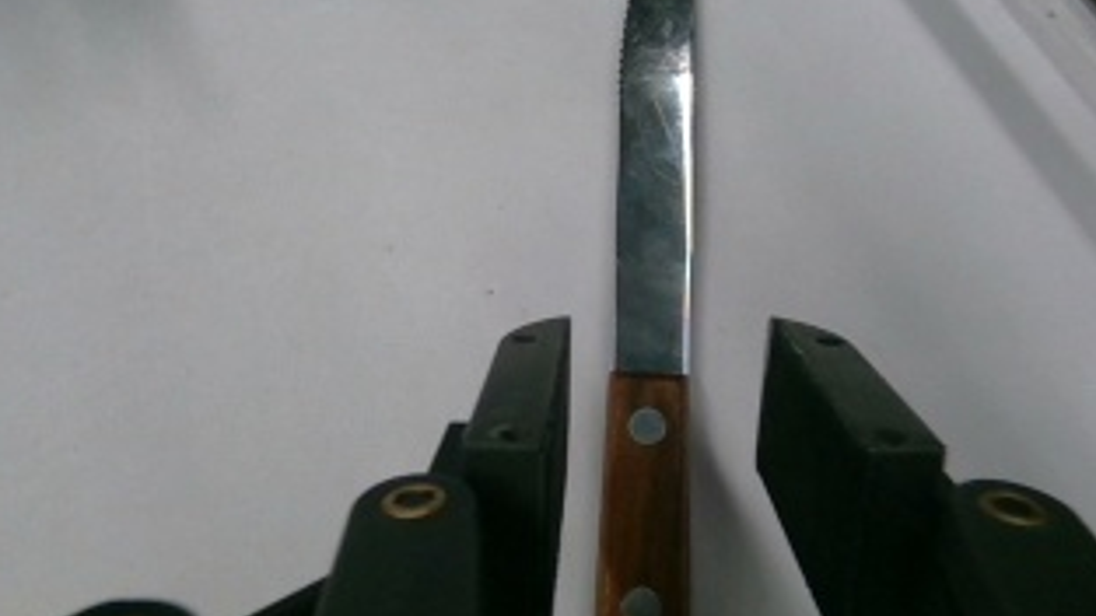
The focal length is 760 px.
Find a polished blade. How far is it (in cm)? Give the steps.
Location: (656, 138)
Edges: (621, 140), (691, 140)
Size in pixels = 691 − 621 = 70 px
Real size ≈ 1.3 cm
Distance from the camera = focal length × real size / size in pixels = 760 × 1.3 / 70 = 14.1 cm
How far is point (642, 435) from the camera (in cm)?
12.2
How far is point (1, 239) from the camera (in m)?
0.15
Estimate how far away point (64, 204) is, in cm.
15.4
